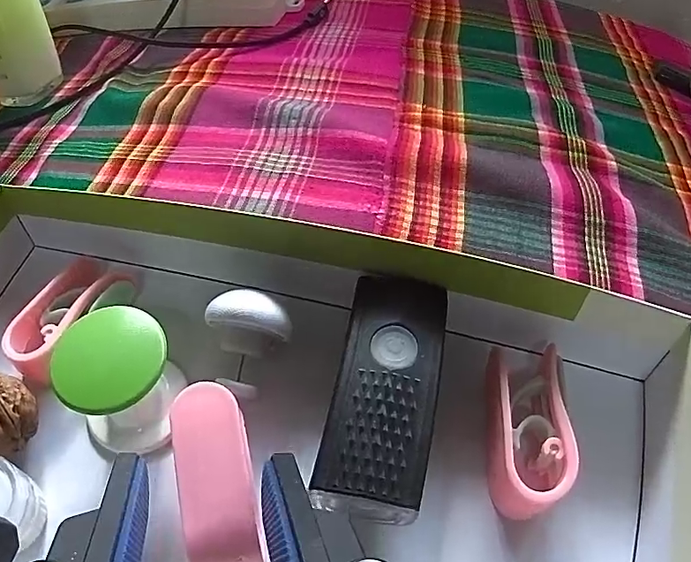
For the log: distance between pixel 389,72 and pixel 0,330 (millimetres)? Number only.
226

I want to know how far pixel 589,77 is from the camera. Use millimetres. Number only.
288

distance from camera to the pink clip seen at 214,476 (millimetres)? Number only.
118

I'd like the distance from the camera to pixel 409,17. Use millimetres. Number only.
328

